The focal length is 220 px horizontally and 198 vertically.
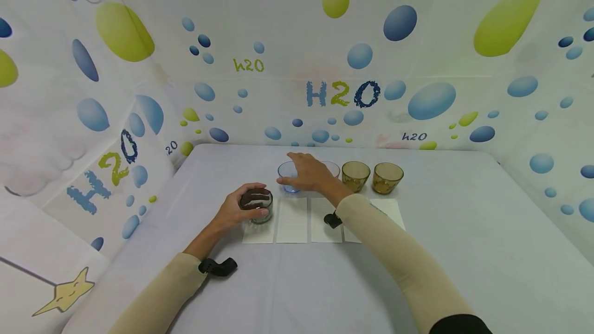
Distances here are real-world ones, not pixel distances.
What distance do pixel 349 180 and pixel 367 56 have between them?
33.7 cm

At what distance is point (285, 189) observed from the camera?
624mm

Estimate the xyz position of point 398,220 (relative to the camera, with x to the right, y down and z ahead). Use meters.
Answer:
(0.235, 0.149, 0.551)

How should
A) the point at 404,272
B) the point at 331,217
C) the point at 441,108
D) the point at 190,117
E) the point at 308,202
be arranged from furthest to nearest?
the point at 190,117
the point at 441,108
the point at 308,202
the point at 331,217
the point at 404,272

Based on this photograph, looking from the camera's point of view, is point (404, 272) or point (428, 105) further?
point (428, 105)

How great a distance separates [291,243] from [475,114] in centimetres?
67.4

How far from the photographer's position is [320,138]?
75.7cm

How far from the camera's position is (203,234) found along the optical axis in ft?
1.436

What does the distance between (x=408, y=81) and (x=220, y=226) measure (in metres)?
0.597

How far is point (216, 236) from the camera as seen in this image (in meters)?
0.448

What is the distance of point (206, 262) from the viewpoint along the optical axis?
1.409ft

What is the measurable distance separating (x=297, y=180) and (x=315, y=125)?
276mm

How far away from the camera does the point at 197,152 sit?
0.736 m

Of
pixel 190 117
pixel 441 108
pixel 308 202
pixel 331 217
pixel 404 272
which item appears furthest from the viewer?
pixel 190 117

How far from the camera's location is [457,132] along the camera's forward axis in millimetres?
719

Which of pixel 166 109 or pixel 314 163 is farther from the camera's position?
pixel 166 109

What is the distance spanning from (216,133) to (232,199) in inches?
14.83

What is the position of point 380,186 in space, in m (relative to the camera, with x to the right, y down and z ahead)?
(0.200, 0.057, 0.581)

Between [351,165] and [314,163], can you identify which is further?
[351,165]

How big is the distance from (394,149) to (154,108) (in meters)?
0.758

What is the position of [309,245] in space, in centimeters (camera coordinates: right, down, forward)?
(1.4, 19.7, 49.5)

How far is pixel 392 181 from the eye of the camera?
0.571 meters

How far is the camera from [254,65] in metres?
0.566
